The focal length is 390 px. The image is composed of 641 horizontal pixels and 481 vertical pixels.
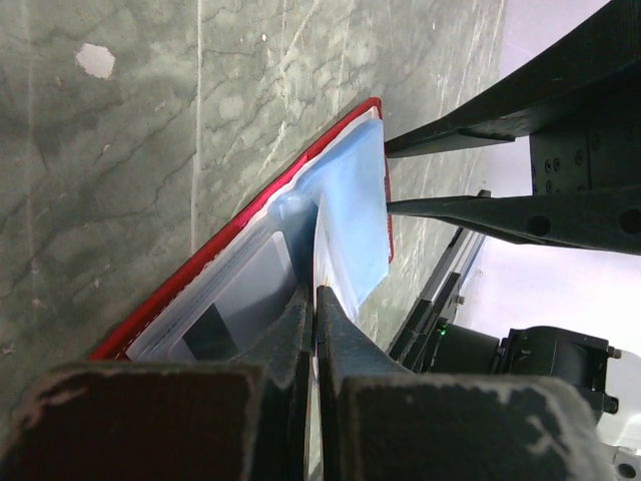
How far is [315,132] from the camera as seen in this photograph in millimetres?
155

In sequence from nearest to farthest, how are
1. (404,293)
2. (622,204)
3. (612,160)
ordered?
(622,204)
(612,160)
(404,293)

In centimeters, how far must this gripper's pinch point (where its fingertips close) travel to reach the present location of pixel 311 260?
1.4

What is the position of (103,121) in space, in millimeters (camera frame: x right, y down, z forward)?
(-47, -26, 84)

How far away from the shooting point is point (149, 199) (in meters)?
0.098

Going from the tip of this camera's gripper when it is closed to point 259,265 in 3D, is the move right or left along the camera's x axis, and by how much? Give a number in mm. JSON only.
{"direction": "left", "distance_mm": 21}

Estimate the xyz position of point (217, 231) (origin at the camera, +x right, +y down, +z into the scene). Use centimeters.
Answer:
(-3.1, -0.3, 12.1)

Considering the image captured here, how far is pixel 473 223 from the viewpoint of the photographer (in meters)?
0.188

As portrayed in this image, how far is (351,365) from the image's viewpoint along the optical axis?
2.95 inches

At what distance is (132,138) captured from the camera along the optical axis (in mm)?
91

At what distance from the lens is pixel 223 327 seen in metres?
0.120

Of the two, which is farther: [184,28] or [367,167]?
[367,167]

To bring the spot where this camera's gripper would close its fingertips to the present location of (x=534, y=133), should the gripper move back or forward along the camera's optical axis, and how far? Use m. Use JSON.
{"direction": "forward", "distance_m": 0.044}

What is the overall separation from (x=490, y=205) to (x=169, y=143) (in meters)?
0.127

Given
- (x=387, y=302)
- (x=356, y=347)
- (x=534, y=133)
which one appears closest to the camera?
(x=356, y=347)

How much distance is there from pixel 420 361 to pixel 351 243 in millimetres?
215

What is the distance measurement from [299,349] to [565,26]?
526mm

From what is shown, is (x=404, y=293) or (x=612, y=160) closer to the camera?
(x=612, y=160)

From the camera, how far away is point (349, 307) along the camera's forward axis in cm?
20.2

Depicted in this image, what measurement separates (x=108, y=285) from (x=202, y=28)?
0.069 metres

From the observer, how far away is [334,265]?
0.581 ft

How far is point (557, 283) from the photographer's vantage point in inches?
23.54

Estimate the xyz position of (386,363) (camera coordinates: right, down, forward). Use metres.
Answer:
(0.013, 0.024, 0.077)

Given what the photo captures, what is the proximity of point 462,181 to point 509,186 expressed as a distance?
19.9 cm

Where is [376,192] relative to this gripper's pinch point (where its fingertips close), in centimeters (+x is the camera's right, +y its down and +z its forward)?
(2.6, -4.3, 3.7)

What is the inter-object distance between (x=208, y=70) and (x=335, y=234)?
0.287 ft

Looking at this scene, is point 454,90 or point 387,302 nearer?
point 387,302
